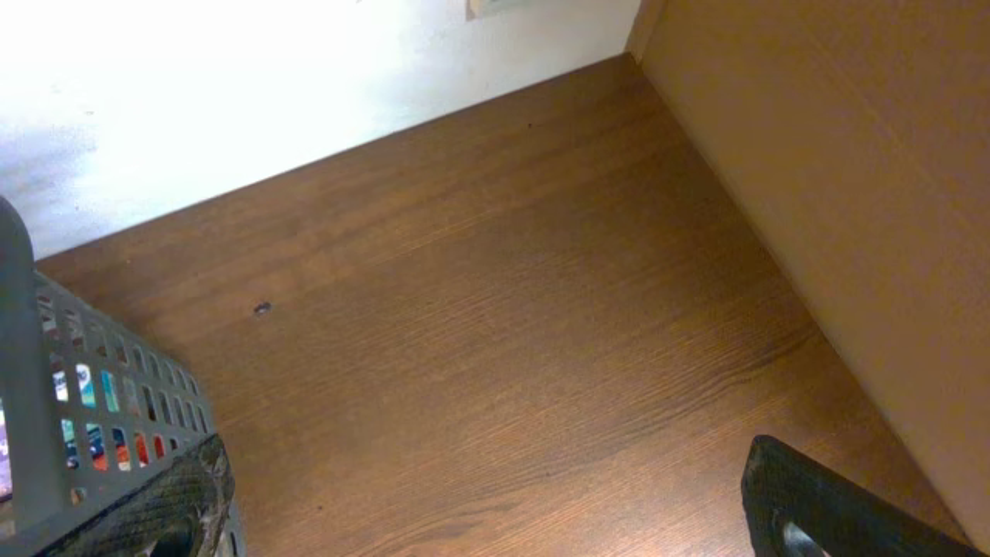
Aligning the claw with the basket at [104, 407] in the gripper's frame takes 21.7 cm to the left and 11.1 cm down.
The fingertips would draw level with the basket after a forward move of 15.0 cm.
